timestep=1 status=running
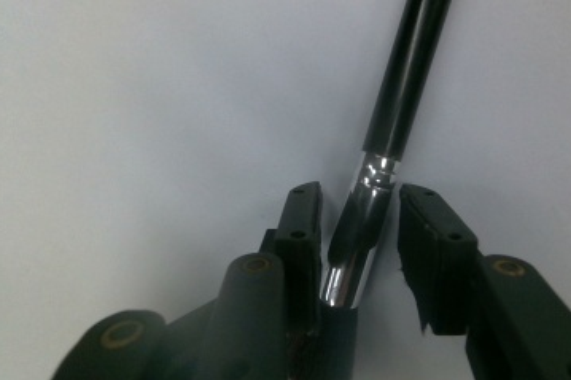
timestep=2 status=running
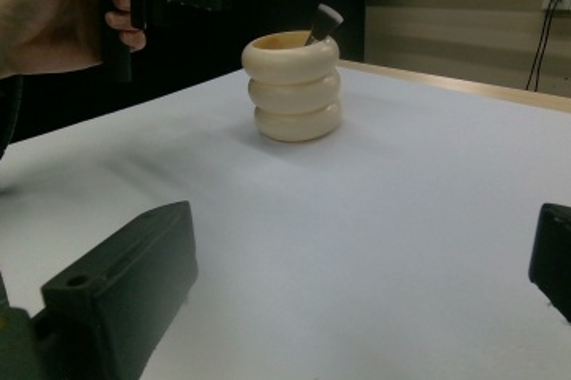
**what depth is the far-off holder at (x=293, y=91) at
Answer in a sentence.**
It's about 0.34 metres away.

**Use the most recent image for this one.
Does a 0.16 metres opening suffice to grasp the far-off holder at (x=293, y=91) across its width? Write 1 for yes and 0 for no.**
1

